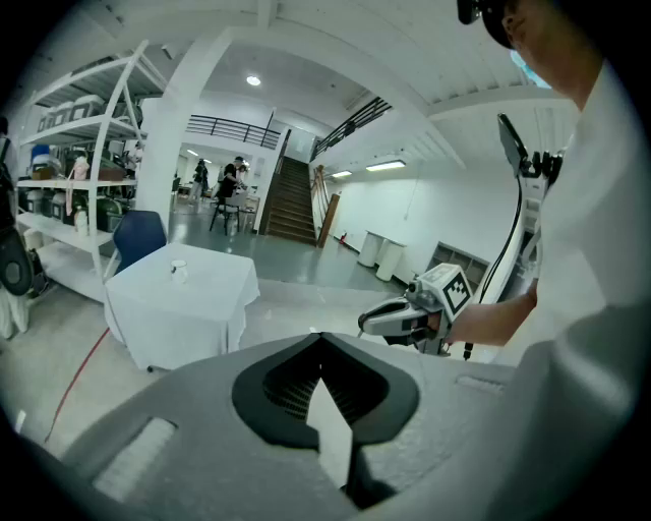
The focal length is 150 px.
Prompt: What depth does the camera see pixel x=300, y=272 at?
[1] 2.1 m [2] 4.6 m
Response: 1

Prompt: What depth does the camera see pixel x=434, y=232 at?
[1] 6.3 m [2] 2.5 m [3] 1.5 m [4] 3.9 m
Response: 2

Prompt: What depth does the camera see pixel x=343, y=316 at?
[1] 1.0 m [2] 2.0 m [3] 0.5 m
Response: 2

Prompt: What depth does the camera see pixel x=195, y=162 at?
[1] 1.0 m [2] 10.6 m [3] 4.8 m [4] 2.2 m
Response: 3

Prompt: What depth does the camera see pixel x=251, y=225 at?
[1] 4.6 m [2] 3.2 m [3] 2.2 m
Response: 2

Prompt: What depth does the camera see pixel x=348, y=309 at?
[1] 4.5 m [2] 2.1 m
Response: 2

Prompt: Along the viewing direction, how far away is pixel x=412, y=218?
[1] 2.9 m [2] 2.1 m
Response: 1

